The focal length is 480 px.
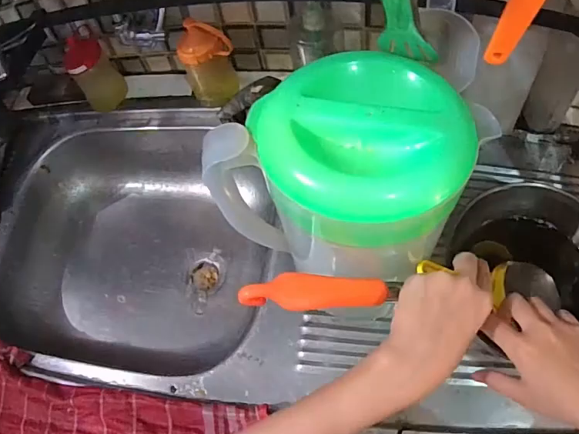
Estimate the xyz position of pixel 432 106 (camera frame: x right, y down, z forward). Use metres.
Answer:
(0.096, -0.079, 0.312)

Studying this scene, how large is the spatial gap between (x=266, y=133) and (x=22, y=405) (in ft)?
1.521

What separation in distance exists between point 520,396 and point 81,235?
27.63 inches

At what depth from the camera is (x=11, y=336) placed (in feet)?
2.006

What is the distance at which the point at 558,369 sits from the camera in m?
0.298

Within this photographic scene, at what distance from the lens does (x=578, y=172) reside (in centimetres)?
57.6

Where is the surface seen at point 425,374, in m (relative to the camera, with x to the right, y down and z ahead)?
(0.092, 0.108, 0.302)

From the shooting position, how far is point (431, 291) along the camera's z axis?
329 mm

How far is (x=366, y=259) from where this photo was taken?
381mm

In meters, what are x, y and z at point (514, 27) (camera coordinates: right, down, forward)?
(0.113, -0.105, 0.217)

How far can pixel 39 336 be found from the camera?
0.650 metres

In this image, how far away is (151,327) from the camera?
26.38 inches

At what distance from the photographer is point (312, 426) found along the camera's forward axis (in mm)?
304

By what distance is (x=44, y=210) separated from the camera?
2.505ft
